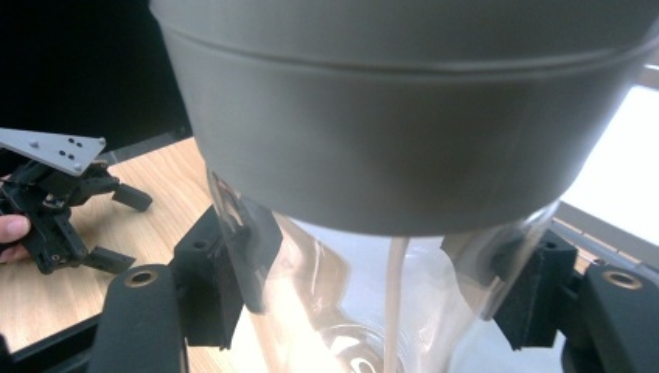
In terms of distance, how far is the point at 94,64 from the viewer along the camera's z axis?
107.9 cm

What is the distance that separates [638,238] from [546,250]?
40.7cm

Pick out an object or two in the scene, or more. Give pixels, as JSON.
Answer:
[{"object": "clear wall", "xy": [342, 310]}, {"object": "grey lid", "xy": [404, 117]}]

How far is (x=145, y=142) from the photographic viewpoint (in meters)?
1.323

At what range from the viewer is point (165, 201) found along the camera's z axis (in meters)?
0.440

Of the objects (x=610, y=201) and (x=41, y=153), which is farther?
(x=610, y=201)

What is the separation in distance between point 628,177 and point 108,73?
1358 mm

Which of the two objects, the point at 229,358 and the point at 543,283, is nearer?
the point at 543,283

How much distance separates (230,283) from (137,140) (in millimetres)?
1413

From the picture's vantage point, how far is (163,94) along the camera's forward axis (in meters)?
1.233

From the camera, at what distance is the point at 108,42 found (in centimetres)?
106.7

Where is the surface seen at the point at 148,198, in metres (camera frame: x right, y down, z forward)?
(-0.222, 0.015, 0.414)

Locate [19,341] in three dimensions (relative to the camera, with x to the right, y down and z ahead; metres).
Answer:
(-0.272, 0.136, 0.296)

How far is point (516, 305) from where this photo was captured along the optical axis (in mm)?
80

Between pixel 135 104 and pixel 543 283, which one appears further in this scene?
pixel 135 104

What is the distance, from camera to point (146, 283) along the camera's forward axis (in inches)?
2.56

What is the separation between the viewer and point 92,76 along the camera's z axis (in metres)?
1.094
